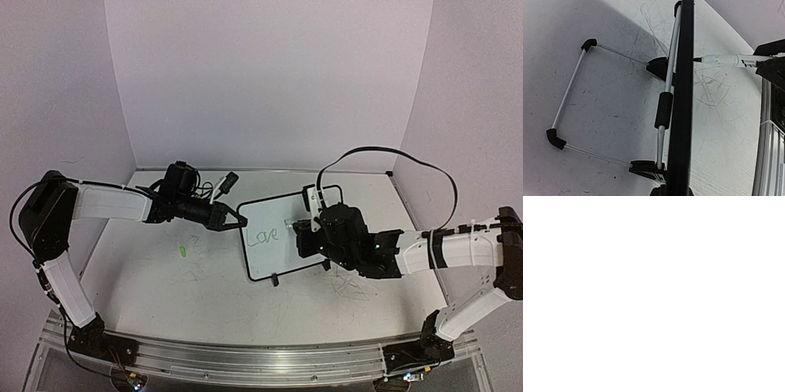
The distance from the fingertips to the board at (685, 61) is 62 mm.
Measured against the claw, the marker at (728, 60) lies right.
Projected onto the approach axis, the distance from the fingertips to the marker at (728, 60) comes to 96 mm.
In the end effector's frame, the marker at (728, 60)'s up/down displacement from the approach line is 31 mm up.
